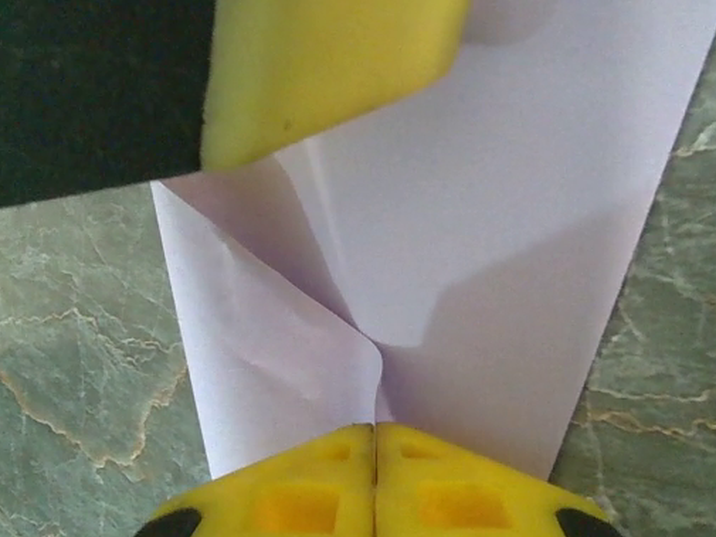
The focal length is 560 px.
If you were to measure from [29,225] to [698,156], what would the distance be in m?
0.180

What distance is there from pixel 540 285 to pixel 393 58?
42mm

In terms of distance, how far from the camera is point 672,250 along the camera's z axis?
74mm

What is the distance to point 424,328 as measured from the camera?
96mm

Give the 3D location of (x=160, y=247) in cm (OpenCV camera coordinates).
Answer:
(-4.8, -0.5, 13.7)

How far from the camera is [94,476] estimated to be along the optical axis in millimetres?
157

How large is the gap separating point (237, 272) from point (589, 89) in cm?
7.6

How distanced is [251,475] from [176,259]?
0.069m

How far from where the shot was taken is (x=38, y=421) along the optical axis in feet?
0.569

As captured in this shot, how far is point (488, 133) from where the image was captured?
8.8 centimetres

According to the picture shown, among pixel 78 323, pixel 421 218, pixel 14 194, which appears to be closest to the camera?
pixel 14 194

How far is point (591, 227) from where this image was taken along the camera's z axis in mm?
79

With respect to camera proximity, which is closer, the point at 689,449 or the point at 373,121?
the point at 689,449

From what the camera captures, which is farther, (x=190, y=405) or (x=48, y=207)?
(x=48, y=207)

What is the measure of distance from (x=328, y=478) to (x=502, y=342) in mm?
34

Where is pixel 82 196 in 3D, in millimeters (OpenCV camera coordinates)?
(-77, -20, 156)

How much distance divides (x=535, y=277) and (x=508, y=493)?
32mm

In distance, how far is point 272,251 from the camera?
114 millimetres

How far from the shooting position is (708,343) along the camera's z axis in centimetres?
7.2

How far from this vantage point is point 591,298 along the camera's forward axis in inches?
3.14

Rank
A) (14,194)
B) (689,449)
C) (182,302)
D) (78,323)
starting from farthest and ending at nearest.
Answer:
(78,323) > (182,302) > (689,449) > (14,194)

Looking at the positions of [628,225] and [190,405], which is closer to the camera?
[628,225]

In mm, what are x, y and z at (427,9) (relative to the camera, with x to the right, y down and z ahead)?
(8, -30, 63)
